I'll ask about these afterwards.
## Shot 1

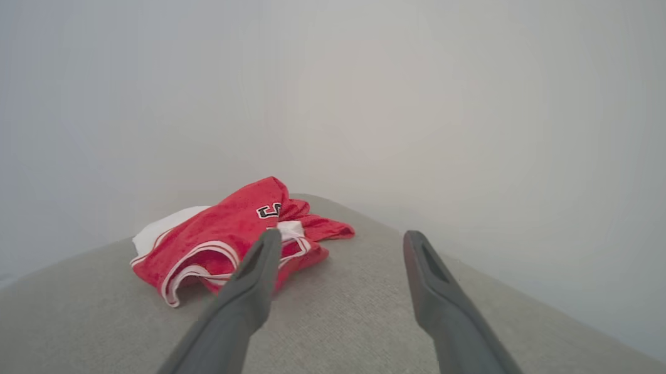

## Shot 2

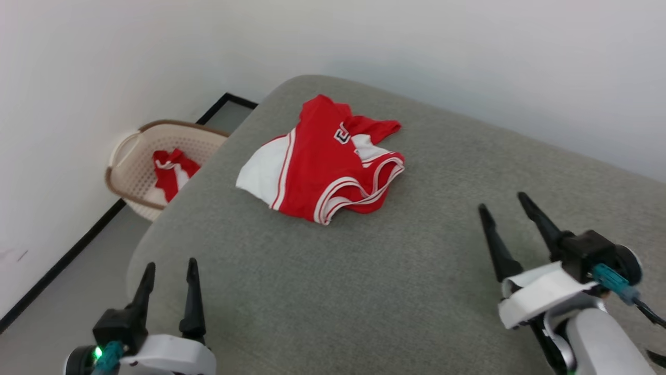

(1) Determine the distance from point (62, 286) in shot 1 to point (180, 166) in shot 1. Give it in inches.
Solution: 24.1
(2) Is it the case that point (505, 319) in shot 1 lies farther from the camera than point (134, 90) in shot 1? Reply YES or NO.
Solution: NO
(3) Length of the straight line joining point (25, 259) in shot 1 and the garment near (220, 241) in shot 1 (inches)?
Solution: 32.3
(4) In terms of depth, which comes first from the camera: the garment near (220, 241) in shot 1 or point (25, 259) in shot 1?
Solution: garment near (220, 241) in shot 1
